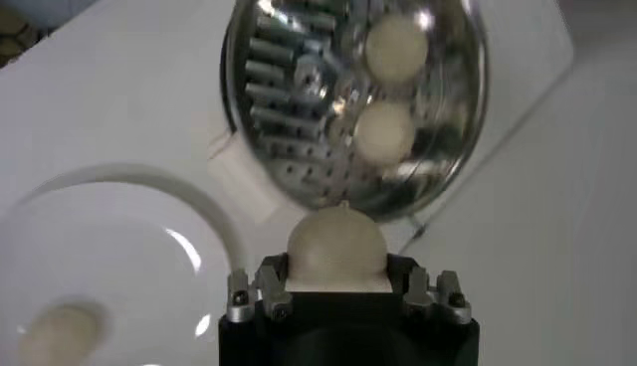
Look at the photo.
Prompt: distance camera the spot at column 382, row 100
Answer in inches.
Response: 15.6 in

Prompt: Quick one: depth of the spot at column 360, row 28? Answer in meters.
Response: 0.384 m

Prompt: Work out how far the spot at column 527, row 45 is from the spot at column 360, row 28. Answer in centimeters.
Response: 48.7 cm

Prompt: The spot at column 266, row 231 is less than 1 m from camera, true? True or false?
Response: True

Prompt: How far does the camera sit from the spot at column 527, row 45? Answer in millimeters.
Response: 671 mm

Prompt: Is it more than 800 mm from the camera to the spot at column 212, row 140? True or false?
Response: False

